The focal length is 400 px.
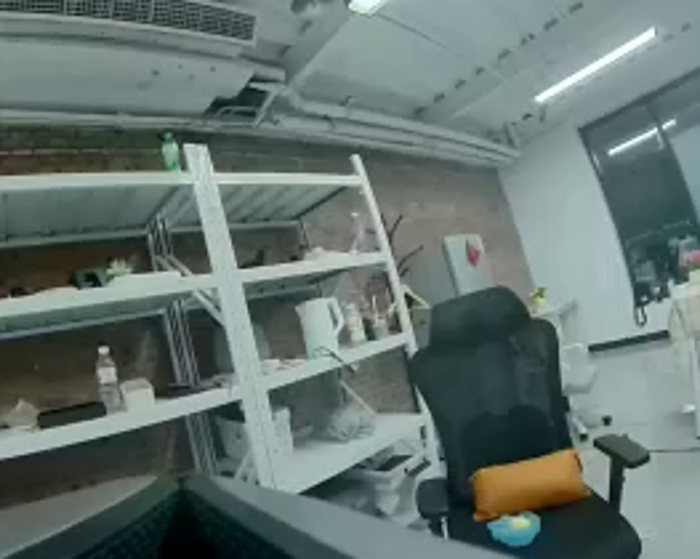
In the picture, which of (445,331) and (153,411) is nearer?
(153,411)

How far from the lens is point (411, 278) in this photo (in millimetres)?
2812

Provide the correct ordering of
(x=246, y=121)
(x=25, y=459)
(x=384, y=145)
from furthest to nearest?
1. (x=384, y=145)
2. (x=246, y=121)
3. (x=25, y=459)

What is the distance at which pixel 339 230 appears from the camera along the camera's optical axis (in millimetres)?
2903

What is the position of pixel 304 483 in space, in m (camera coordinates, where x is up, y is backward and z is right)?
(-0.771, -1.462, -0.131)

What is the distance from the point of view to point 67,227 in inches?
57.81

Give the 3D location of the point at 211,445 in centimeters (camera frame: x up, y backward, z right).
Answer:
(-80.7, -176.5, -61.3)

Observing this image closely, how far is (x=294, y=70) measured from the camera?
2.337 meters

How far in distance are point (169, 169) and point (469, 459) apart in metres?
1.496

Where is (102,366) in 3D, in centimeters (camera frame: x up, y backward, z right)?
(-28.9, -109.9, -76.9)

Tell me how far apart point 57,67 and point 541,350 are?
2211 mm

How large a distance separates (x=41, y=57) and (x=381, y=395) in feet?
8.959

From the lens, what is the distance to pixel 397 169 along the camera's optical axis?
3631 mm

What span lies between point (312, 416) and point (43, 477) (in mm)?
1482

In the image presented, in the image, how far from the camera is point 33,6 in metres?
1.026

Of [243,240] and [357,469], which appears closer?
[357,469]

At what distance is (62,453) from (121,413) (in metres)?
0.667

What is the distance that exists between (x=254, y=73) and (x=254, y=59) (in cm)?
28.7

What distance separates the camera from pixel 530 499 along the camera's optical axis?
1.188 m

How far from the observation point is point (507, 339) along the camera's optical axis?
1458 mm

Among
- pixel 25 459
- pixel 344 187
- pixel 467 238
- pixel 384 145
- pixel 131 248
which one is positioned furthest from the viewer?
pixel 384 145

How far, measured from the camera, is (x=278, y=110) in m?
2.415

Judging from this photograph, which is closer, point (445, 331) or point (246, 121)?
point (445, 331)
